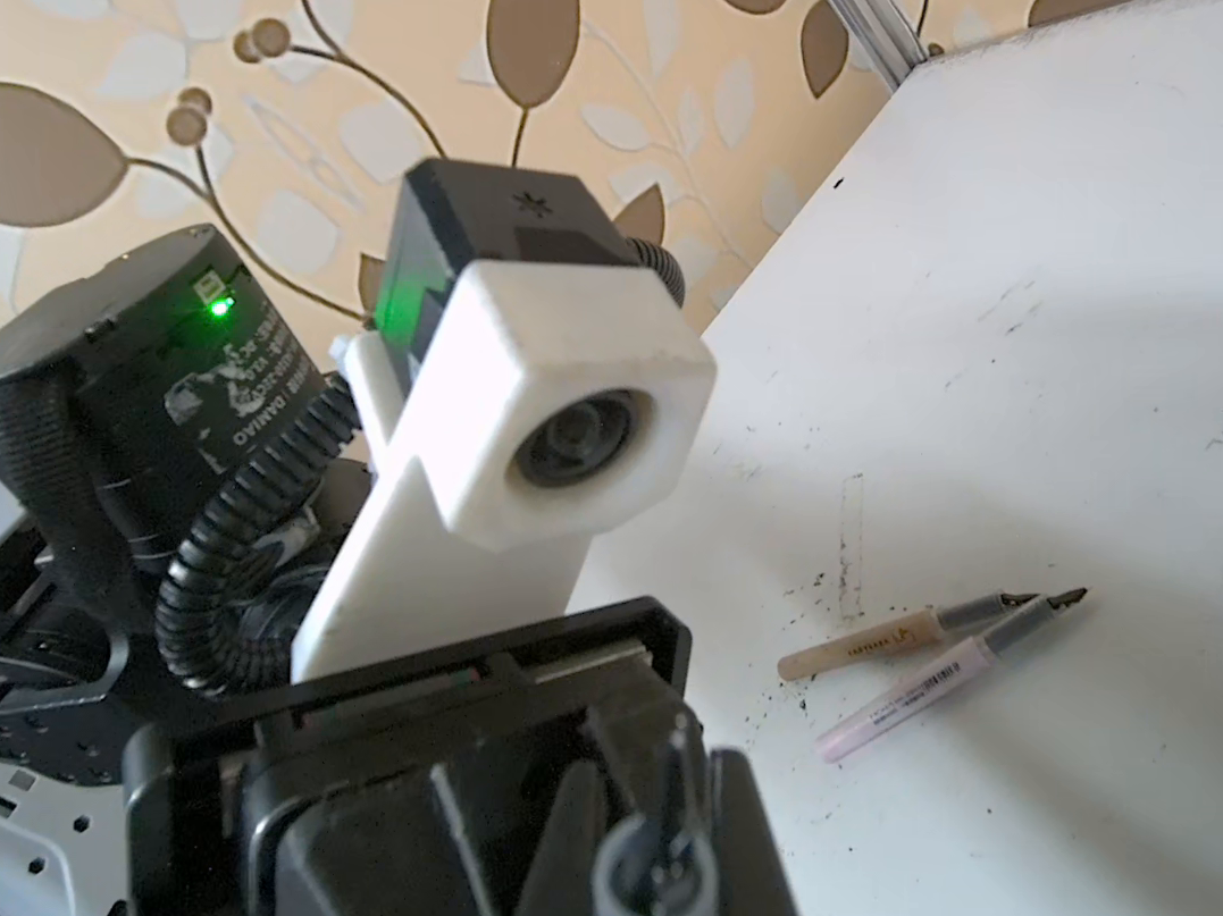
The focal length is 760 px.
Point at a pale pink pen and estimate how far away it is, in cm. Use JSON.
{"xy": [965, 657], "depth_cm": 29.5}
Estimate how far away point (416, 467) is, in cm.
10.8
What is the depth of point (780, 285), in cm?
63.7
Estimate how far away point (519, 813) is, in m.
0.119
